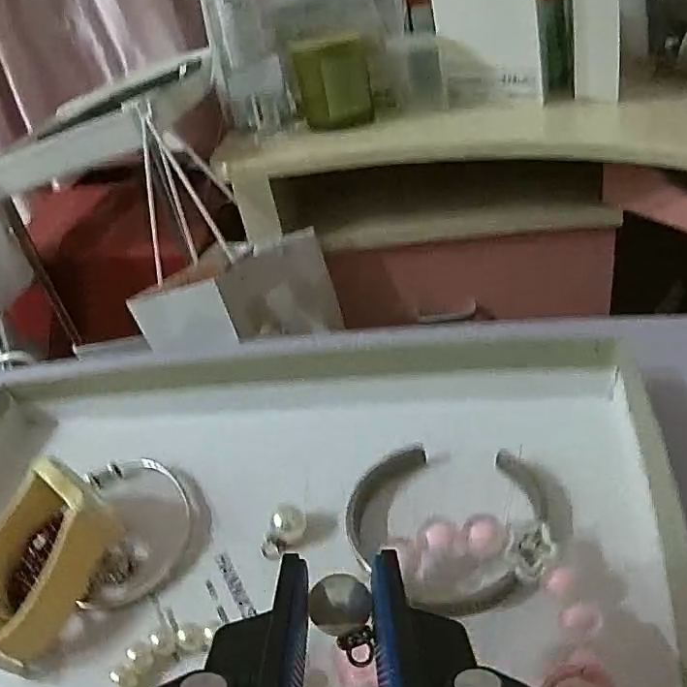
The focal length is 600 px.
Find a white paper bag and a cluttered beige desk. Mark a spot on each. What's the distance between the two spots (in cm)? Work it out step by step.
White paper bag: at (235, 306), depth ≈ 53.9 cm
Cluttered beige desk: at (633, 161), depth ≈ 45.1 cm
Gap across the image ≈ 37.9 cm
Depth gap = 53.9 - 45.1 = 8.8 cm
Distance = √(gap across the image² + depth gap²) = √(37.9² + 8.8²) = 38.9 cm
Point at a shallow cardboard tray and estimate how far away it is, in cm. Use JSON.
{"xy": [600, 438], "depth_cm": 21.0}
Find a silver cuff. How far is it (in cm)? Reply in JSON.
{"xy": [381, 500], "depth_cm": 21.3}
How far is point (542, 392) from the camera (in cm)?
22.8
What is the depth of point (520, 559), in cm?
17.0
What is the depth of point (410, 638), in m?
0.092
